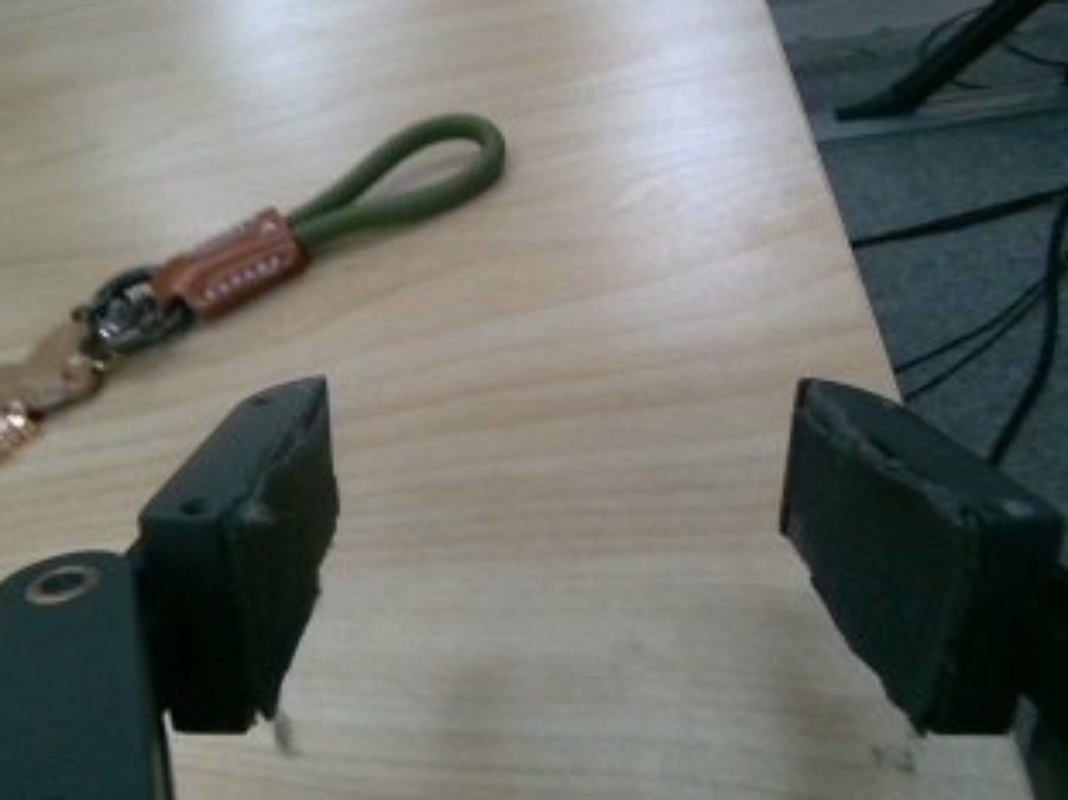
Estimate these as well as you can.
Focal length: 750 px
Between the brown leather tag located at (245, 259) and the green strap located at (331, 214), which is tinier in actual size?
the brown leather tag

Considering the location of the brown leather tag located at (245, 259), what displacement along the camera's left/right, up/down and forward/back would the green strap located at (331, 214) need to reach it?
0.8 in to the left, then 0.5 in down, then 0.3 in back

